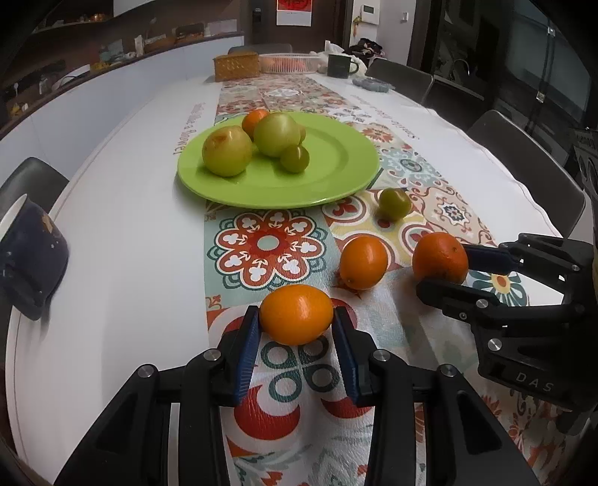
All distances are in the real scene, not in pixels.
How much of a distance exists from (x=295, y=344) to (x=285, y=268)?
0.203ft

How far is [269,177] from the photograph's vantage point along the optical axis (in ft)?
0.701

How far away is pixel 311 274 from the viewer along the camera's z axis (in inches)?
6.16

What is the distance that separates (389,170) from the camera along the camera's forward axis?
9.66 inches

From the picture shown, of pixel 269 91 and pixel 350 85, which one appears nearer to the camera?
pixel 269 91

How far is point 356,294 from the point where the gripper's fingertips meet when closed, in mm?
44

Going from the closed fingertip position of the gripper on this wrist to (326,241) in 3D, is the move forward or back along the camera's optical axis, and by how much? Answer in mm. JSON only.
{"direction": "forward", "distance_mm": 44}

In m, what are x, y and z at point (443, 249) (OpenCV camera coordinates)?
(0.090, -0.003, 0.120)

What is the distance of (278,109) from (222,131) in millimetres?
246

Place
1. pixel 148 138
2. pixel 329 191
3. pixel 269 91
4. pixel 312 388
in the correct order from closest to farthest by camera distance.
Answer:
pixel 312 388 → pixel 329 191 → pixel 148 138 → pixel 269 91

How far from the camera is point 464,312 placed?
0.095m

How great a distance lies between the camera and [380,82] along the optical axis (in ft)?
1.831

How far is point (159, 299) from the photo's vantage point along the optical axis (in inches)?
5.46

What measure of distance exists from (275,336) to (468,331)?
141 mm

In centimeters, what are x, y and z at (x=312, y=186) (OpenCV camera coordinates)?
(1.4, -5.9, 19.3)

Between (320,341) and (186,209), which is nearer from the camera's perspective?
(320,341)

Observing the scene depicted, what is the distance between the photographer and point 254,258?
162 mm

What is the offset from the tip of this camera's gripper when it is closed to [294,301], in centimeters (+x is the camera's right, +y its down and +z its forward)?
(-0.1, -1.2, -2.4)

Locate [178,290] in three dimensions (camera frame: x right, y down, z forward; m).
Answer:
(-0.082, 0.026, 0.144)

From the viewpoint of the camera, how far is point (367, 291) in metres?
0.149

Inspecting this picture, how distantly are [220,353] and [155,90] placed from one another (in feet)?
6.718

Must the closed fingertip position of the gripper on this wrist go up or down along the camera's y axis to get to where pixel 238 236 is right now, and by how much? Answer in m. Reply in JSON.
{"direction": "up", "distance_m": 0.049}

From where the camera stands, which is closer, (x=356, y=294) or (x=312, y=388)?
(x=312, y=388)

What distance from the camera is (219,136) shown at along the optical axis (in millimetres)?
175

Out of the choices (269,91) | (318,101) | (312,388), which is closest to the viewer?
(312,388)

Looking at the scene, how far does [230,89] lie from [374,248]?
632 mm

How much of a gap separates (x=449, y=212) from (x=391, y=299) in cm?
14.0
